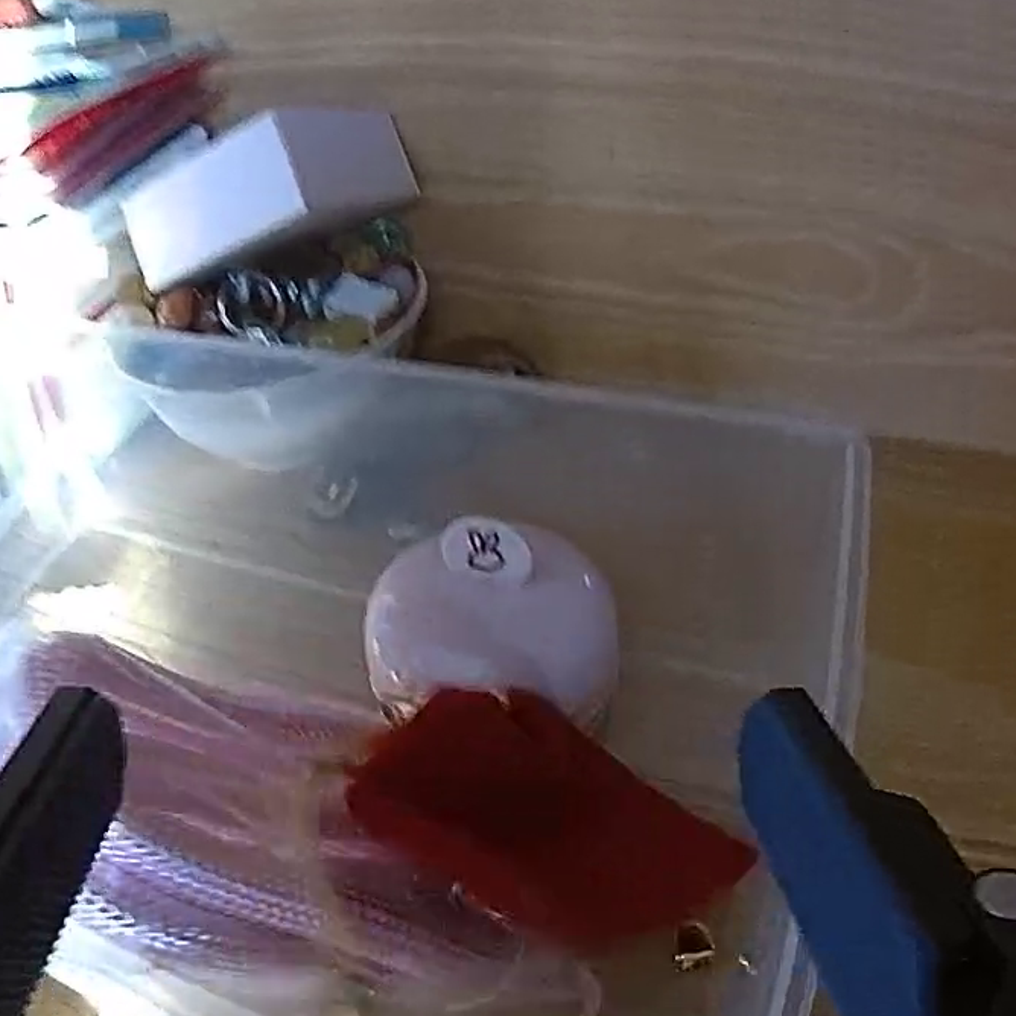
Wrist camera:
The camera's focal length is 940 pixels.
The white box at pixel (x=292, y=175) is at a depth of 26cm.
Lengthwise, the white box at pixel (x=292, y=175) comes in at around 10cm.
